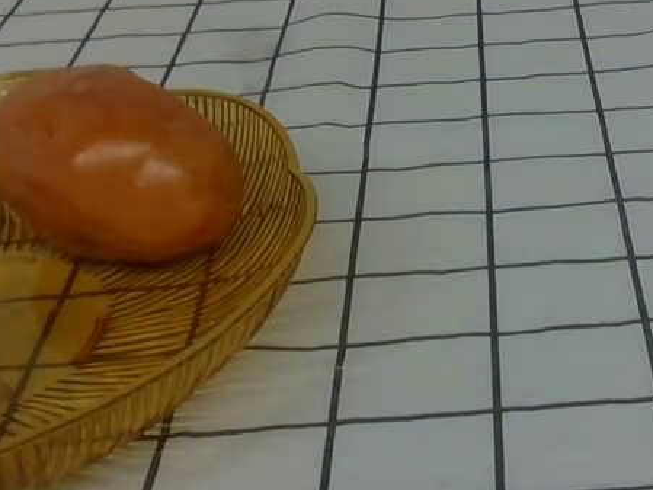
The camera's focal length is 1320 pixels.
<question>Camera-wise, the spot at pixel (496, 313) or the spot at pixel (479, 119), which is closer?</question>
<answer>spot at pixel (496, 313)</answer>
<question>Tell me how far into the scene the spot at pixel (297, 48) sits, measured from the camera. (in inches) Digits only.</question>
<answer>25.2</answer>
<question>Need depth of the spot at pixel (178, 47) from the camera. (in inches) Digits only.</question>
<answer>25.9</answer>
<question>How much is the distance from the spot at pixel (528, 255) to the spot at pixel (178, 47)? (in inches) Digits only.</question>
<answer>10.5</answer>
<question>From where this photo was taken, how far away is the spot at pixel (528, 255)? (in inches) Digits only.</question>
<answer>17.7</answer>
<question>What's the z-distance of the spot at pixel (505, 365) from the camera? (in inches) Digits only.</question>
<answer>15.6</answer>
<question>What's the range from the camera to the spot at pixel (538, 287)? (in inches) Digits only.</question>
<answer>17.0</answer>
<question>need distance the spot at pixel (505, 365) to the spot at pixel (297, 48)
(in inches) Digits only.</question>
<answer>11.2</answer>
